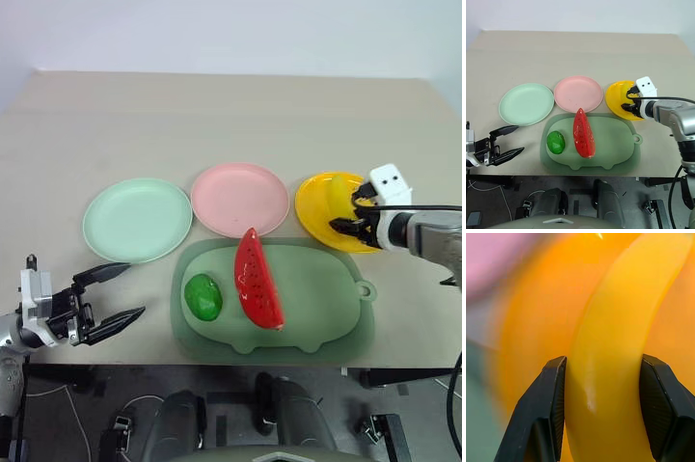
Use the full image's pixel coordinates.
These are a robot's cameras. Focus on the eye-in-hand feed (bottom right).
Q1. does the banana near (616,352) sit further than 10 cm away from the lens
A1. No.

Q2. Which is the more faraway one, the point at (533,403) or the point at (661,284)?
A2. The point at (661,284).

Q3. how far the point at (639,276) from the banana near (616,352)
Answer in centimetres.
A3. Approximately 4.3 cm.

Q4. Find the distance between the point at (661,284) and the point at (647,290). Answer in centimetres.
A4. Approximately 1.0 cm.

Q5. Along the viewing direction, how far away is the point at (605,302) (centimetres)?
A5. Approximately 9.0 cm.

